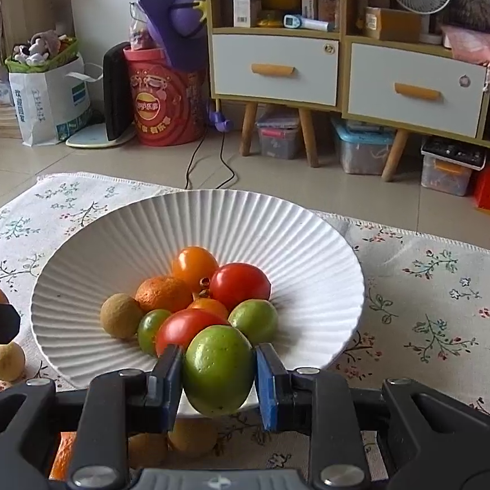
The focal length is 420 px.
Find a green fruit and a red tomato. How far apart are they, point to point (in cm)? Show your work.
Green fruit: at (219, 365), depth ~ 12.4 cm
Red tomato: at (235, 283), depth ~ 25.5 cm
Difference in the image plane ~ 1.9 cm
Depth difference = 25.5 - 12.4 = 13.1 cm
Total distance = sqrt(difference in the image plane**2 + depth difference**2) = sqrt(1.9**2 + 13.1**2) = 13.2 cm
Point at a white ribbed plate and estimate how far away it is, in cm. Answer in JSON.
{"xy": [313, 271], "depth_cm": 27.4}
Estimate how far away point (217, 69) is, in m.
1.121
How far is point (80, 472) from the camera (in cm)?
5.6
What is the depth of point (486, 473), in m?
0.049
